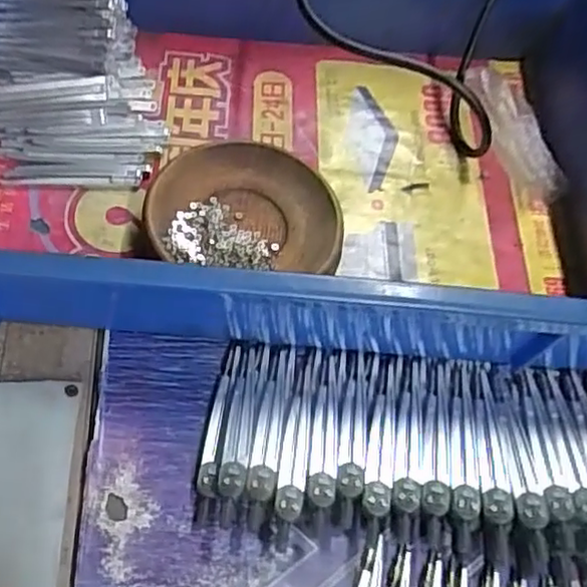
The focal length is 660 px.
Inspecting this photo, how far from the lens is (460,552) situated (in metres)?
0.345

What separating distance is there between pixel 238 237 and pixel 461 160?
174mm

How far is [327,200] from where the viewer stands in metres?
0.427

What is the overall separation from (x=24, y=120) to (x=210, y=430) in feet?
0.804

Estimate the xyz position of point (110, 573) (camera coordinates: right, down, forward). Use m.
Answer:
(-0.091, 0.140, 0.303)

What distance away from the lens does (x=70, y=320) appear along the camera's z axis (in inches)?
14.39

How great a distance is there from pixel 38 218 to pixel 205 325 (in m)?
0.133

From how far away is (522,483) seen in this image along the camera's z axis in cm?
36.7

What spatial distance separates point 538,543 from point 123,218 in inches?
11.63

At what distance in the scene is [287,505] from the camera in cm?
32.8

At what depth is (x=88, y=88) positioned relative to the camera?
44.2 centimetres

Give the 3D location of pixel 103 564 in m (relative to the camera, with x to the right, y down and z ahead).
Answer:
(-0.095, 0.136, 0.304)

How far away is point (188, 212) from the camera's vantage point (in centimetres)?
40.2

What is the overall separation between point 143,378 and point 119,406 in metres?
0.023

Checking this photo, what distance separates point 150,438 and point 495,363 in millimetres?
207

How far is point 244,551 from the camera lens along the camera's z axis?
32.7cm

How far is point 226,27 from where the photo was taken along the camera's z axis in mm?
530

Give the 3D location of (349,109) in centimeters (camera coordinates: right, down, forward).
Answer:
(3.2, -12.4, 50.4)
